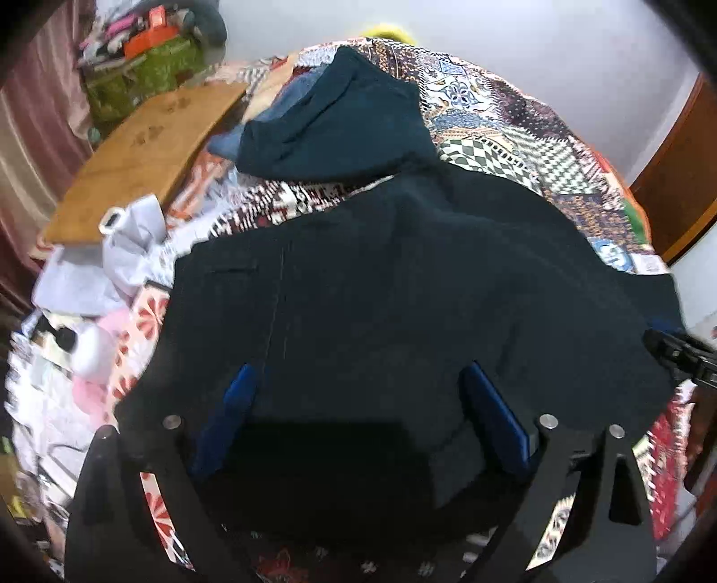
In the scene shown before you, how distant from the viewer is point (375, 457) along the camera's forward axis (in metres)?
0.092

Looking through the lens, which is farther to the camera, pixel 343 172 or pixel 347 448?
pixel 343 172

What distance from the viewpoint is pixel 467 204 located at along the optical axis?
191mm

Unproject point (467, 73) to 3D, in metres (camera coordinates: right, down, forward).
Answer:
(0.285, -0.571, 0.523)

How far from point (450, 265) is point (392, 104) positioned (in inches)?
15.11

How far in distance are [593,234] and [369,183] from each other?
378 mm

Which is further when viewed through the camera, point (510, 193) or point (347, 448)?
point (510, 193)

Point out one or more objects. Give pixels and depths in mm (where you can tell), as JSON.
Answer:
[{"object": "cluttered green bag", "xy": [144, 76]}, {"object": "dark teal fabric pants", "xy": [403, 292], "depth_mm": 143}, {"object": "patchwork-print bedspread", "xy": [516, 135], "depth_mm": 385}]

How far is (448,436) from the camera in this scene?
0.093 m

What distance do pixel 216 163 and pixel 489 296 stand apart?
0.462 metres

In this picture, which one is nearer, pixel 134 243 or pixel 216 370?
pixel 216 370

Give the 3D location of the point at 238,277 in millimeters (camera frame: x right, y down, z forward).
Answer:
(-86, -8, 182)

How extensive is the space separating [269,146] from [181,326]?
246 mm

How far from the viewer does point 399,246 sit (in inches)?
6.35

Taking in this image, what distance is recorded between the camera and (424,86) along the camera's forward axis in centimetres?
49.2

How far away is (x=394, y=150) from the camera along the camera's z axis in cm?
30.0

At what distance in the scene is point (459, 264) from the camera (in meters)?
0.147

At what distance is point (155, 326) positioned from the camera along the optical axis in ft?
0.608
